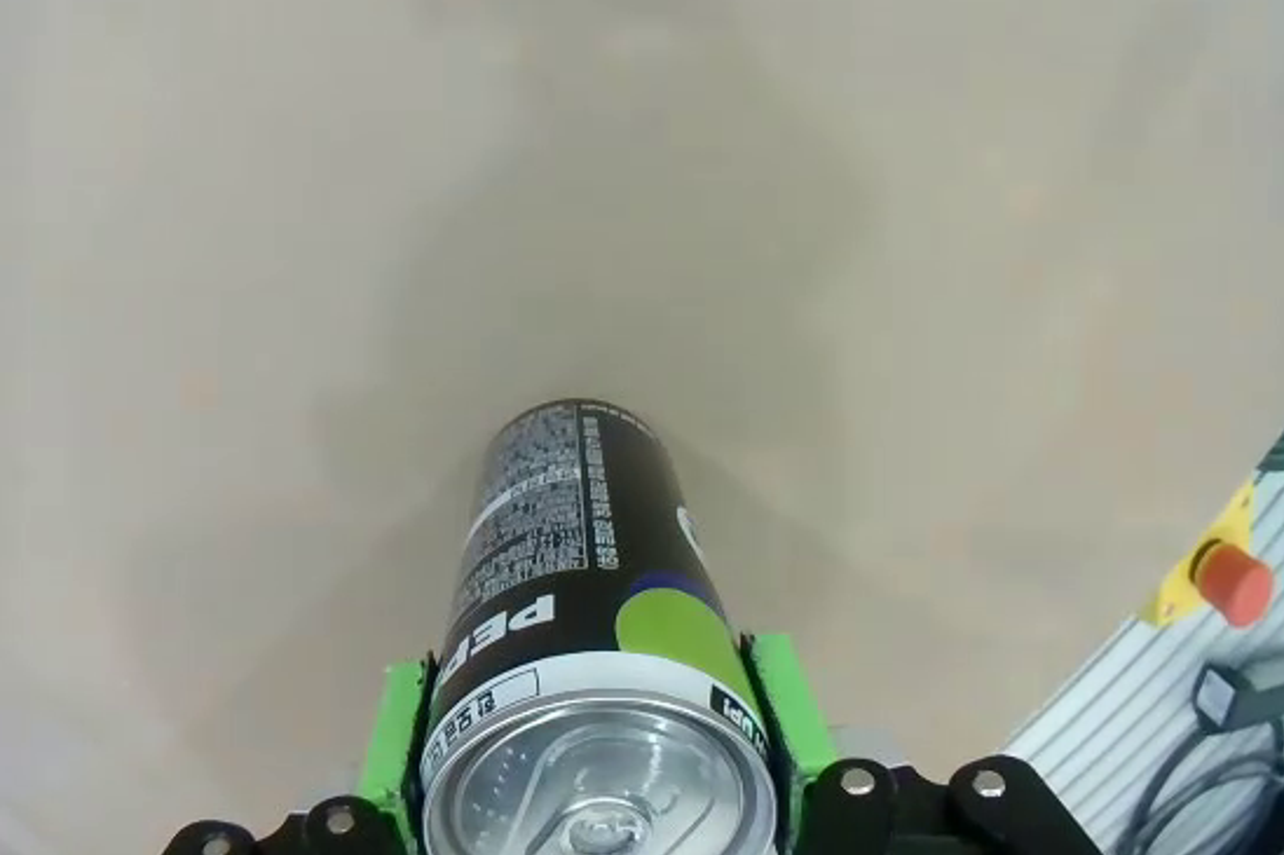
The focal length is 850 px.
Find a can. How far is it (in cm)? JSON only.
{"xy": [593, 762], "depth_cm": 11.6}
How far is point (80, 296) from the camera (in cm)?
22.0
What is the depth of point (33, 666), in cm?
26.4
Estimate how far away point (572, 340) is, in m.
0.235
